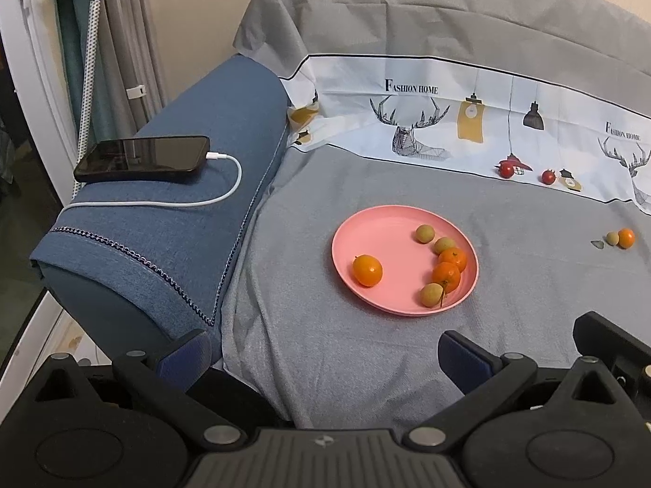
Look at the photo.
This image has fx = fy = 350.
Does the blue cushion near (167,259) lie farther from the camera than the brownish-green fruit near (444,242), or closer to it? Closer.
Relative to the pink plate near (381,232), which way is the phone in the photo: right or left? Left.
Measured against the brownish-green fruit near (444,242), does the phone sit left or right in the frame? Left.
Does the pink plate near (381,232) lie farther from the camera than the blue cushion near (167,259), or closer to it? Farther.
